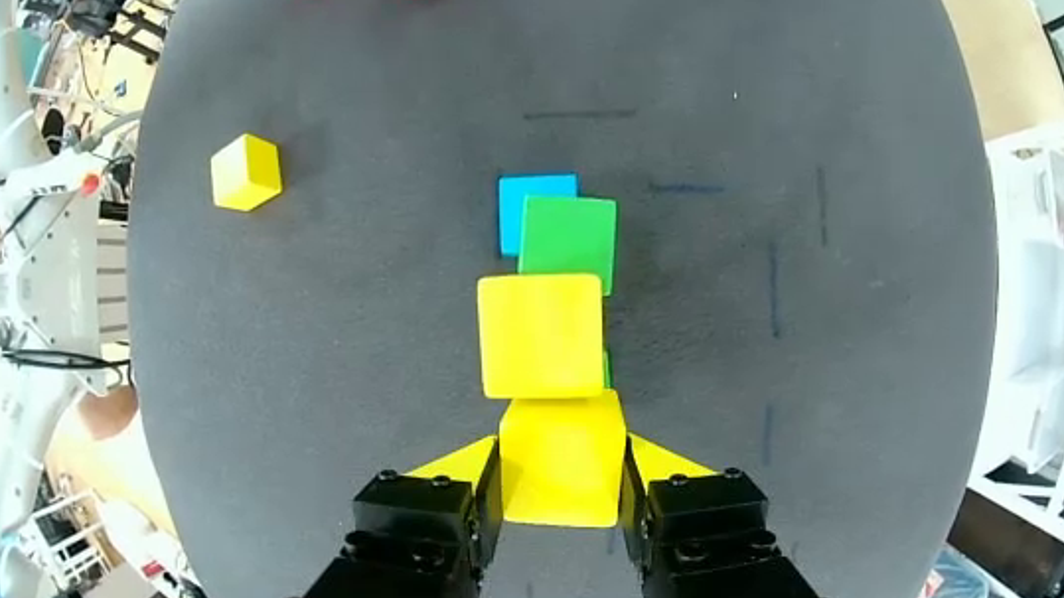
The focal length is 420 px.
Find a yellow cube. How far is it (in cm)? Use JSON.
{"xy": [537, 318], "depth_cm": 9.8}
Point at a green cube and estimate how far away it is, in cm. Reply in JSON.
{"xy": [569, 233], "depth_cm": 12.8}
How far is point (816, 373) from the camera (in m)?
0.188
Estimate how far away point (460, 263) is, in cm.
18.7
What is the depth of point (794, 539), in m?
0.192
